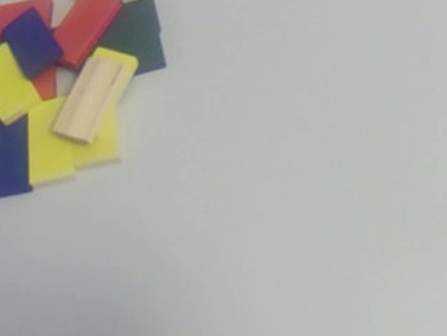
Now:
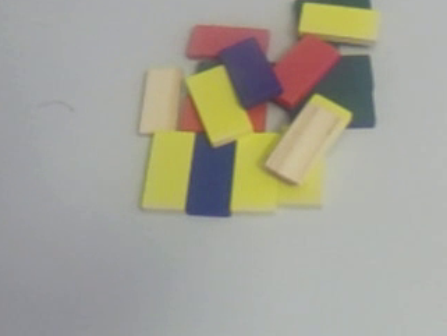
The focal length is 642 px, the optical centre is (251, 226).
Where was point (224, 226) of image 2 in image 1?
[26, 201]
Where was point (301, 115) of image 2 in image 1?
[84, 70]
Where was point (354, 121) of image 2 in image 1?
[141, 67]
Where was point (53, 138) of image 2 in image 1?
out of view
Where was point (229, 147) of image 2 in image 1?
[21, 121]
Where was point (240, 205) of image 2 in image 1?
[38, 177]
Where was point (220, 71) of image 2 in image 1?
[4, 48]
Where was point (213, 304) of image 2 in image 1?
[28, 283]
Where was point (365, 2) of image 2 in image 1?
out of view
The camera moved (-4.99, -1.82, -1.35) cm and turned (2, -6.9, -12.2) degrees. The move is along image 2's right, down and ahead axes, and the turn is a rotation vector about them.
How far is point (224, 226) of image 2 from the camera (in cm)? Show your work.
In image 1: (26, 201)
Lens distortion: too large to triangulate
Depth by eye: about 29.6 cm
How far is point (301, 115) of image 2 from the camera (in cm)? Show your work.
In image 1: (84, 70)
Lens distortion: too large to triangulate
Depth by eye: about 29.8 cm
